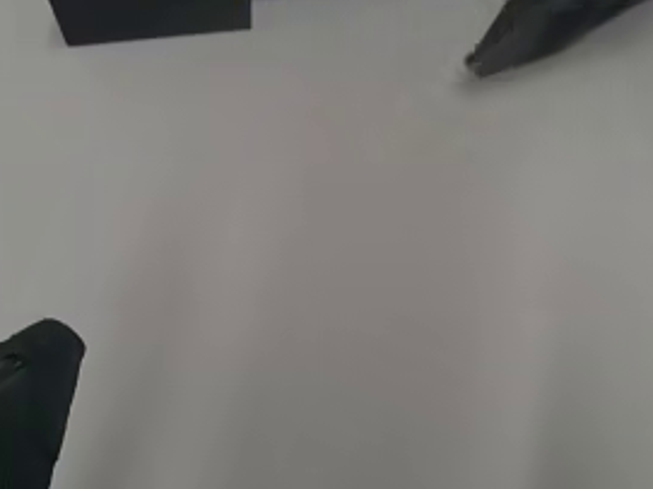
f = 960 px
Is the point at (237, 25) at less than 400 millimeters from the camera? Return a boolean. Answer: True
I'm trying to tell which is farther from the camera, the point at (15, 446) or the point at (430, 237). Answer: The point at (430, 237).
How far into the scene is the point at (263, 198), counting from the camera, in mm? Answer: 190 millimeters.
